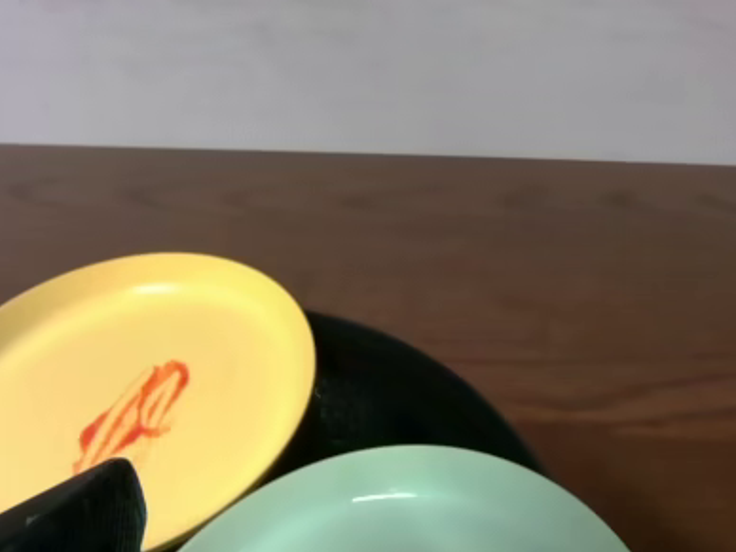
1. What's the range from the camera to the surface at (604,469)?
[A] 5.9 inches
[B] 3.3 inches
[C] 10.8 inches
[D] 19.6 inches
C
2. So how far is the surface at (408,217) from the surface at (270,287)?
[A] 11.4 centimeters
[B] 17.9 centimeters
B
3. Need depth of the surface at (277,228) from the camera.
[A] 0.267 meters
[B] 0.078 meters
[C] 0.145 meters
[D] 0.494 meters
D
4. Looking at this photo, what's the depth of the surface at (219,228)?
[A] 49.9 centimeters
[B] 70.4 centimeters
A
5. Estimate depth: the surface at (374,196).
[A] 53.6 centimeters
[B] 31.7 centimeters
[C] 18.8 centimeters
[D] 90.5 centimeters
A
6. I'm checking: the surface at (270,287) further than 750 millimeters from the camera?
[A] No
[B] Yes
A
